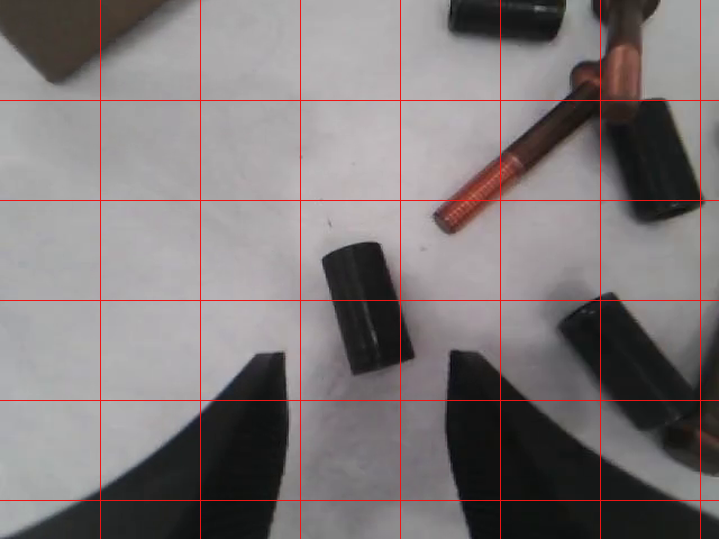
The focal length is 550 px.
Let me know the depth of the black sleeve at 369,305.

It's about 155mm away.

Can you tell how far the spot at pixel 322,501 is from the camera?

It's 157mm away.

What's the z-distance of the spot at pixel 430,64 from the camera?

The camera is 195mm from the spot at pixel 430,64.

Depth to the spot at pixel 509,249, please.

Roughly 178mm.

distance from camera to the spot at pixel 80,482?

Close to 156mm.

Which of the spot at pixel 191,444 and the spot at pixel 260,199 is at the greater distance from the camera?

It would be the spot at pixel 260,199.

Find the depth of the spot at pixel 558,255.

The camera is 178mm from the spot at pixel 558,255.

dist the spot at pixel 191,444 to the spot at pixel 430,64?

Approximately 154mm.

